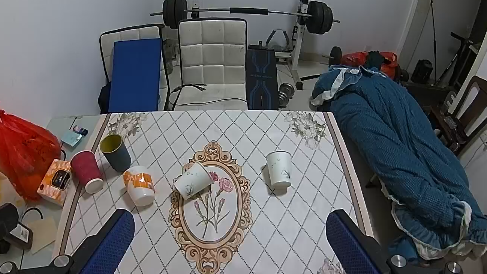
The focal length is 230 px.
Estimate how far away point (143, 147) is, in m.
0.710
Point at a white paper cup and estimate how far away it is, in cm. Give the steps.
Pixel: (192, 180)
Edges: (177, 191), (205, 170)
Size in pixels = √((205 − 177)² + (191 − 170)²) = 35 px
True size ≈ 8.9 cm
Depth = focal length × true size / size in pixels = 230 × 8.9 / 35 = 58.5 cm
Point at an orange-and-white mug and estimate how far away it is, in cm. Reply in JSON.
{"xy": [140, 184], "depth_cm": 55.1}
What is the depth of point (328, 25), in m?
1.714
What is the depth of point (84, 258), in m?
0.067
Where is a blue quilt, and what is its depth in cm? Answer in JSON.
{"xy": [404, 152], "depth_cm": 110.8}
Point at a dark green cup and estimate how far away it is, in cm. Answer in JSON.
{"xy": [115, 152], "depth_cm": 57.8}
